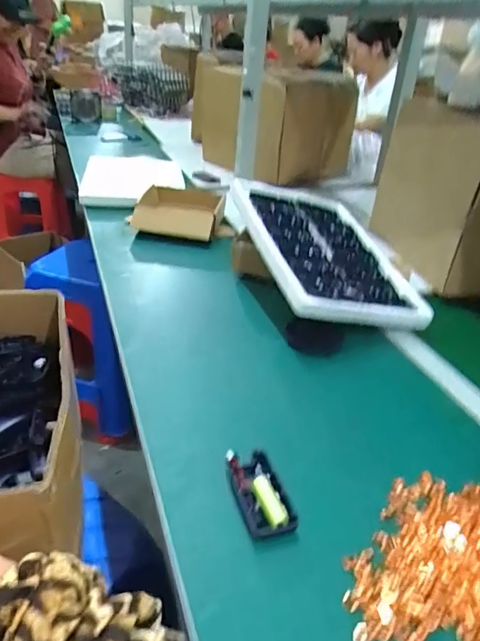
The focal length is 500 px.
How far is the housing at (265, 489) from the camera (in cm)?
47.3
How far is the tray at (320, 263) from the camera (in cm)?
84.8
